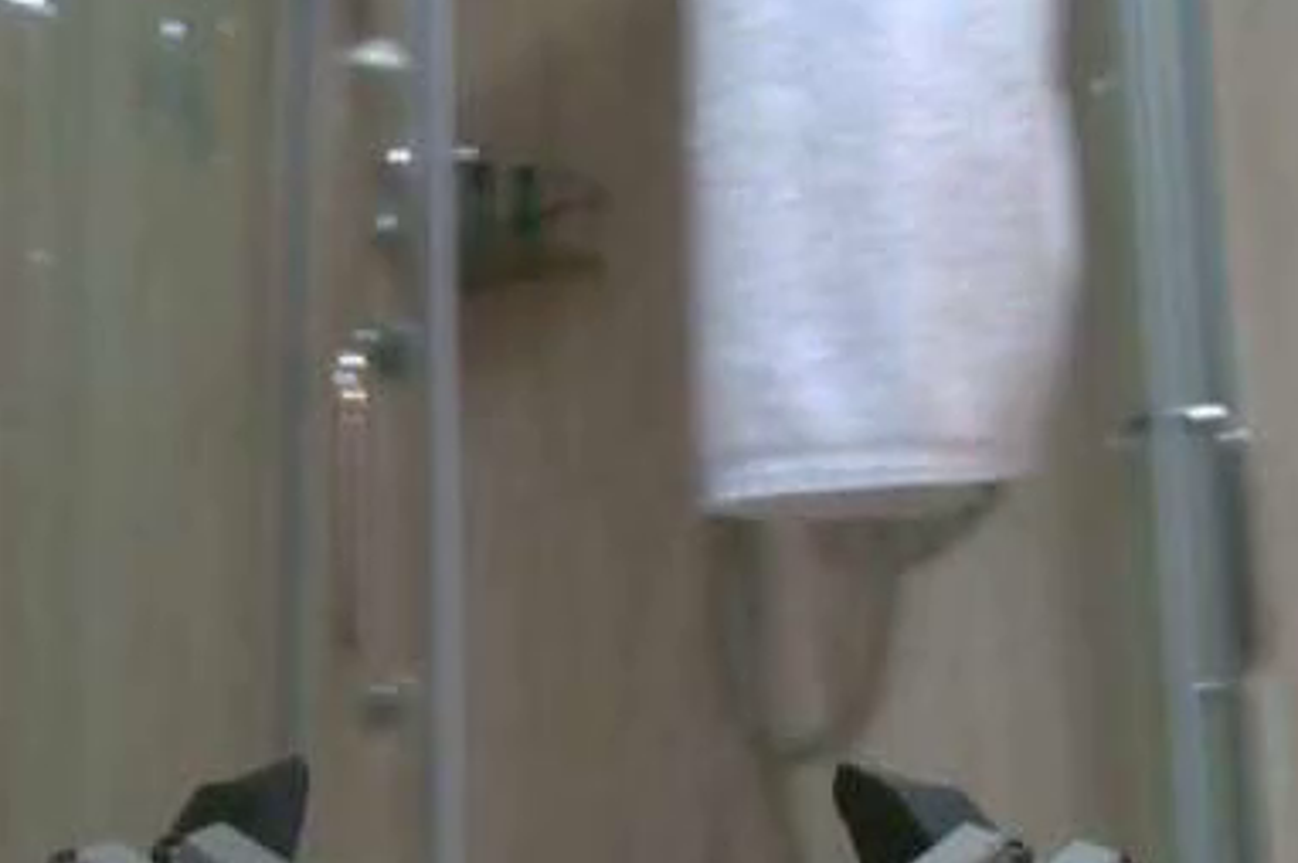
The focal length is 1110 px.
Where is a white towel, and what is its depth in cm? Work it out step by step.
Position in the image: (881, 147)
Endpoints: (694, 56), (1060, 54)
Span in pixels = sqrt((1060 - 694)^2 + (56 - 54)^2) = 366 px
True span: about 15.3 cm
Distance from the camera = focal length * true span / span in pixels = 1110 * 15.3 / 366 = 46.4 cm
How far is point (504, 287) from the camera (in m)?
1.456
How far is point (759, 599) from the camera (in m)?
1.249
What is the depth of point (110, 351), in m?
0.644
